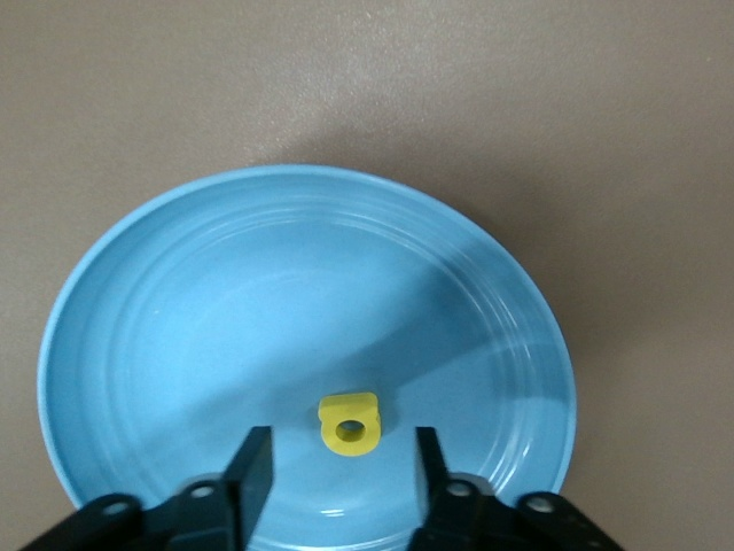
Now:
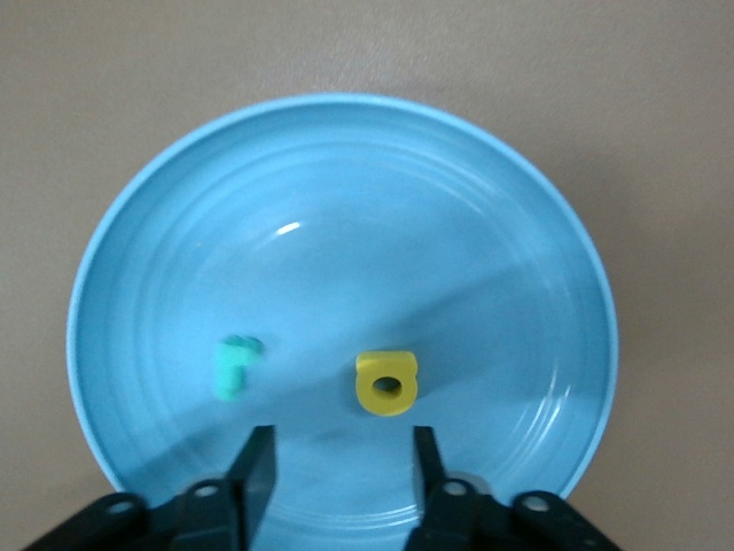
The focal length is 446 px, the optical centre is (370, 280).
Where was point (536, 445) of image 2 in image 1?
[507, 473]
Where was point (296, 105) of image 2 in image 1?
[216, 181]
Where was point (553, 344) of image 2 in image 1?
[512, 377]
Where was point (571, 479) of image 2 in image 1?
hidden
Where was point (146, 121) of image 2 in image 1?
[89, 199]
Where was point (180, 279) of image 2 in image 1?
[143, 344]
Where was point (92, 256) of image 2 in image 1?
[49, 341]
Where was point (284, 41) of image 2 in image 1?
[208, 107]
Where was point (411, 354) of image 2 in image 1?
[372, 395]
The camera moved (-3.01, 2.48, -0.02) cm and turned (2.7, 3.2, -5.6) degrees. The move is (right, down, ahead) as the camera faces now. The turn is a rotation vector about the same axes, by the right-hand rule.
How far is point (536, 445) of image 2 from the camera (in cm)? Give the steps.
Same point in image 1: (507, 473)
Lens distortion: small
With the camera's turn undone = (507, 473) rotated by (-2.7, -3.2, 5.6) degrees = (462, 507)
Disparity in x = 462 - 536 = -74 px
Pixels from centre = 462 - 370 = 92 px
Depth = (focal length * move right - pixels from centre * move ahead) / disparity = (446 * (-3.01) - 92 * (-0.02)) / (-74) = (-1342.46 - (-1.84)) / (-74) = -1340.62 / (-74) = 18.1 cm
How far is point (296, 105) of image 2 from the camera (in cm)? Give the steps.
Same point in image 1: (216, 181)
Lens distortion: small
With the camera's turn undone = (216, 181) rotated by (-2.7, -3.2, 5.6) degrees = (199, 185)
Disparity in x = 199 - 296 = -97 px
Pixels from centre = 199 - 370 = -171 px
Depth = (focal length * move right - pixels from centre * move ahead) / disparity = (446 * (-3.01) - (-171) * (-0.02)) / (-97) = (-1342.46 - 3.42) / (-97) = -1345.88 / (-97) = 13.9 cm
